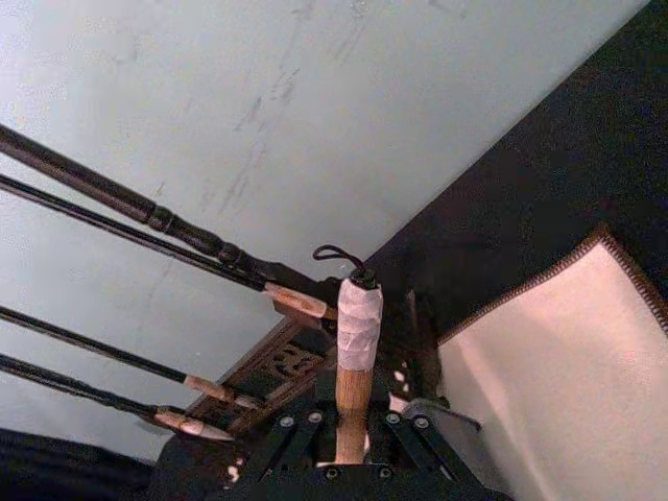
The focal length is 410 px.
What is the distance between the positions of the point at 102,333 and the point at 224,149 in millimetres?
391

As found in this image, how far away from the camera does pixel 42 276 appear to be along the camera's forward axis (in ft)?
1.67

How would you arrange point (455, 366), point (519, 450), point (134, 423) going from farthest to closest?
point (134, 423) → point (455, 366) → point (519, 450)

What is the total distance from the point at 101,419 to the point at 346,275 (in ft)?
2.17

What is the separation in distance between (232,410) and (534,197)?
1.006 feet

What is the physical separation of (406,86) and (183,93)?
0.590 ft

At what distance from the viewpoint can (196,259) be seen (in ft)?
0.71

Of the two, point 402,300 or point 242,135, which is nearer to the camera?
point 402,300

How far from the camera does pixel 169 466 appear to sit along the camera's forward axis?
30.69 inches

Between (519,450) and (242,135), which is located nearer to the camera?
(519,450)

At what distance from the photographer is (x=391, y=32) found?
29.5 cm

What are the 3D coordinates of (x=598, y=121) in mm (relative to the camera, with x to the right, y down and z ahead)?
(168, -82, 257)

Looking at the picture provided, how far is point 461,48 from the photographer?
300 mm

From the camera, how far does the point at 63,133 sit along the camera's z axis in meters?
0.36

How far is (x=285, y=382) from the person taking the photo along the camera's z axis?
1.099ft

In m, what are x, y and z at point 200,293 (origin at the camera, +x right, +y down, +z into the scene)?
(-0.165, 0.054, 0.519)

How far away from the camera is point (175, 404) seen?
0.75 meters

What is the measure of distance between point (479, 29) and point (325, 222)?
21.6cm

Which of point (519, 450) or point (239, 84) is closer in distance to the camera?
point (519, 450)

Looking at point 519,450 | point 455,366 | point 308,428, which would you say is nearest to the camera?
point 308,428

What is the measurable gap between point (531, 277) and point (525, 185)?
0.245ft

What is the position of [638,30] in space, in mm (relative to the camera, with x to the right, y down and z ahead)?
(196, -141, 261)

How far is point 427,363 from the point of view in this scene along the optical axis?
271 millimetres
